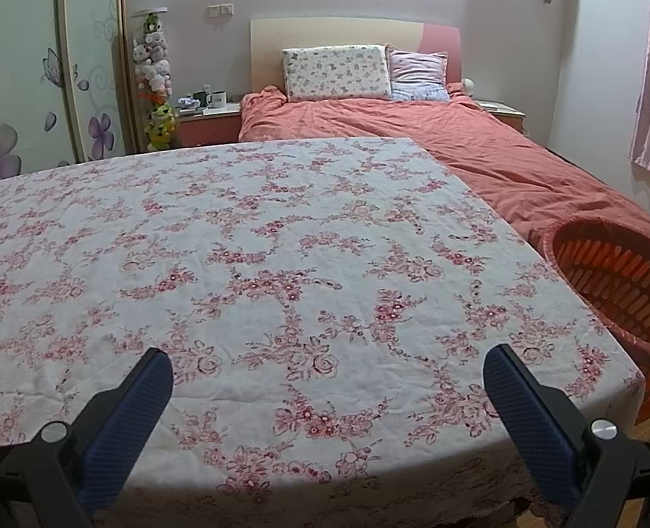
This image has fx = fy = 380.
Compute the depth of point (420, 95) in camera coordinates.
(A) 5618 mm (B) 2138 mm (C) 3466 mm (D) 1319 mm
B
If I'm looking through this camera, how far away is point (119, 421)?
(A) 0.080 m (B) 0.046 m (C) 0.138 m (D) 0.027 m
A
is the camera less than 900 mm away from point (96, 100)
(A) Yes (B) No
B
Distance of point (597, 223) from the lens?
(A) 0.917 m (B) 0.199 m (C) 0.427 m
C
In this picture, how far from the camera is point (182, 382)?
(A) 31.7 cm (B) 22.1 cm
B
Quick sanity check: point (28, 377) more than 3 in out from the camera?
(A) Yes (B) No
A
